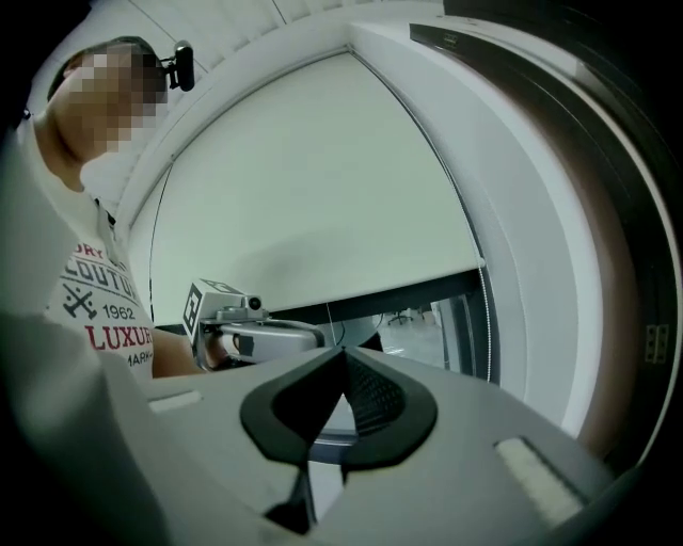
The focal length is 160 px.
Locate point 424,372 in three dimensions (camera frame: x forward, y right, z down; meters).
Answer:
(0.066, 0.038, 0.050)

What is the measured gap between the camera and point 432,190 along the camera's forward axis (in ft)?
1.304

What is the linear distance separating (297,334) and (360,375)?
6.7cm

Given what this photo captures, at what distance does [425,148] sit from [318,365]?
610 millimetres

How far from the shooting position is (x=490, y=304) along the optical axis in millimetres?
331

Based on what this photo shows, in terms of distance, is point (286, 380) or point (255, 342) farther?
point (255, 342)

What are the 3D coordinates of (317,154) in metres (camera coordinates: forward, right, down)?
(0.485, -0.097, -0.402)

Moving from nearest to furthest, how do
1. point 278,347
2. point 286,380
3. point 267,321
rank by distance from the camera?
1. point 286,380
2. point 278,347
3. point 267,321

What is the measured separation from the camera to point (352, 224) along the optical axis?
437 mm

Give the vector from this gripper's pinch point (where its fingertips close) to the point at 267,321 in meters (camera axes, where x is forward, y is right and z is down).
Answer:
(0.088, -0.096, 0.015)

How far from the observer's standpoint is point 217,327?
0.144 metres

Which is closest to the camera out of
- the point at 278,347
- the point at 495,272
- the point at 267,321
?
the point at 278,347

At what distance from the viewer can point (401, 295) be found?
0.427 m

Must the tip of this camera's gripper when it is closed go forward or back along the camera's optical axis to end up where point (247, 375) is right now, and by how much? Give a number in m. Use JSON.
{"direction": "back", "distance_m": 0.048}

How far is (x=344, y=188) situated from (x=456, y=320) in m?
0.629

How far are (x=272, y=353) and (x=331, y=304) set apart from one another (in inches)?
13.47

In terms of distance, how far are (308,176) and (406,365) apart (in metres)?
0.562

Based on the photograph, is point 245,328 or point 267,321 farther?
point 267,321

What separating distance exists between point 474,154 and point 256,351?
524mm

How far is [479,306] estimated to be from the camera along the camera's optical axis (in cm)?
37.9

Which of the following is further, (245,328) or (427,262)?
(427,262)

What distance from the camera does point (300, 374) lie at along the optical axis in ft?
0.229

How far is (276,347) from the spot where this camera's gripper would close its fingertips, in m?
0.057

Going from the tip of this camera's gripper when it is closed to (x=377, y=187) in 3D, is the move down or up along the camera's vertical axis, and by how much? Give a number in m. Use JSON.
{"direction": "up", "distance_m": 0.292}

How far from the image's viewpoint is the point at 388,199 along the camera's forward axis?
0.421m

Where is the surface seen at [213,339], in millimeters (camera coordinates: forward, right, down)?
(146, -150, 80)

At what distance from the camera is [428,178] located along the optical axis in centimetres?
40.2
